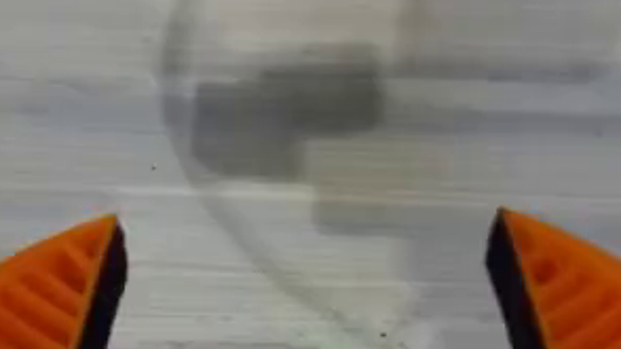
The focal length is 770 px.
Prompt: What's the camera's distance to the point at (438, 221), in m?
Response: 0.347 meters

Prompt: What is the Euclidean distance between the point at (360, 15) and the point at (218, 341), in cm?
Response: 16.9 centimeters

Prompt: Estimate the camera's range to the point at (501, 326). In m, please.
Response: 0.364 meters

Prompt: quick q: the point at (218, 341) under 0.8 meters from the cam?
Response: yes

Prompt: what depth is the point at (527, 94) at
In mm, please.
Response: 327 millimeters

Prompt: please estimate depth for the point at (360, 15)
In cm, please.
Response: 31.8 centimeters

